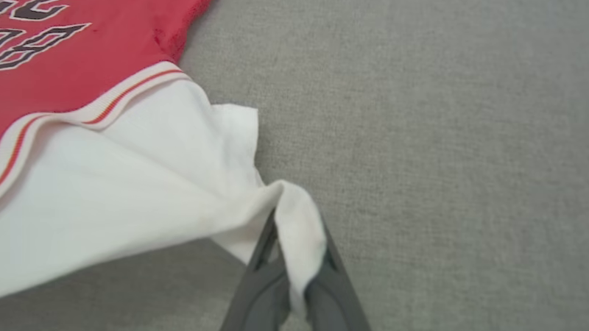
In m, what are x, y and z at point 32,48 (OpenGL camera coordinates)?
(-0.174, 0.078, -0.238)

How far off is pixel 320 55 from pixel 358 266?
0.142m

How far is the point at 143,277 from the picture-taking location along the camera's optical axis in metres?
0.147

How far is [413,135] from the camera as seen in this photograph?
19.5 cm

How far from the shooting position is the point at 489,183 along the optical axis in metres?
0.176

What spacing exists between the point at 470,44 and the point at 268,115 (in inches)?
6.09

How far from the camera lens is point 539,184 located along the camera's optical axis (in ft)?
0.576

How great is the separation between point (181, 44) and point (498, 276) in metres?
0.223

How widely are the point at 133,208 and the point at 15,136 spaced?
0.081 metres

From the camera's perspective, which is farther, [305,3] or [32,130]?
[305,3]

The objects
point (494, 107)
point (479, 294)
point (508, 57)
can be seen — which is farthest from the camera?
point (508, 57)

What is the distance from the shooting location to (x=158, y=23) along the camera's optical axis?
0.819ft

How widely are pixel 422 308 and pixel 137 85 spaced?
0.178 metres

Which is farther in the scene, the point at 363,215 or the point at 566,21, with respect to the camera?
the point at 566,21

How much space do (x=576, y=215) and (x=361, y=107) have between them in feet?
0.385

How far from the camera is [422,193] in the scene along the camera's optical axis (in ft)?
0.563

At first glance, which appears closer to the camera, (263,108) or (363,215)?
(363,215)

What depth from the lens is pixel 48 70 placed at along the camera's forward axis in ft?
0.725

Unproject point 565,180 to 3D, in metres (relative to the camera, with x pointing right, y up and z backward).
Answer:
(0.135, -0.007, -0.177)

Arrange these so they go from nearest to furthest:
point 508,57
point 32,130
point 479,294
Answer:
point 479,294 < point 32,130 < point 508,57

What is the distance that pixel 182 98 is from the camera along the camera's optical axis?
0.608 ft

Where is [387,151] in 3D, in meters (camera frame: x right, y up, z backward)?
(0.048, 0.007, -0.187)

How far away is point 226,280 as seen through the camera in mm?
146
